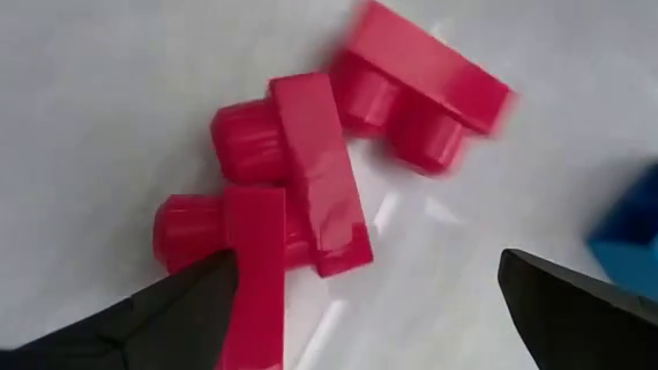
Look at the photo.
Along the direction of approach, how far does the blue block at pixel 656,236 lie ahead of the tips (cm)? 3.9 centimeters
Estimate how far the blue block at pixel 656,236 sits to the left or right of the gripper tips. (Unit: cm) Right by 11.8 centimeters
